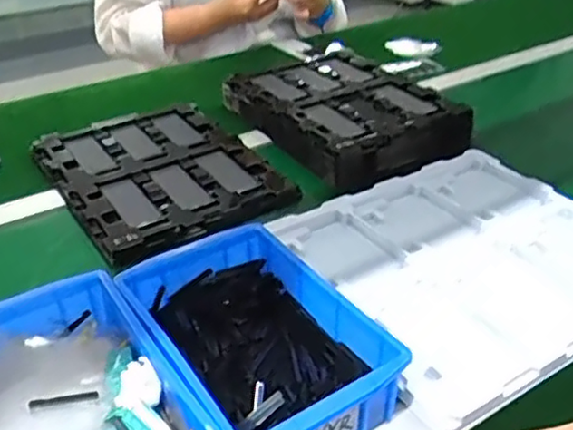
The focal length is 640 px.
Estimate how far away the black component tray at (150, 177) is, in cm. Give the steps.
Edge pixels: (31, 148), (300, 194)
Real size ≈ 32.5 cm
Apparent size = √((300 - 31)² + (194 - 148)²) = 273 px
Depth = focal length · real size / apparent size = 640 · 32.5 / 273 = 76.2 cm
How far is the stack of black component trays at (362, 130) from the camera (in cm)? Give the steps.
Edge pixels: (222, 88), (470, 143)
Real size ≈ 35.5 cm
Apparent size = √((470 - 222)² + (143 - 88)²) = 254 px
Depth = focal length · real size / apparent size = 640 · 35.5 / 254 = 89.4 cm
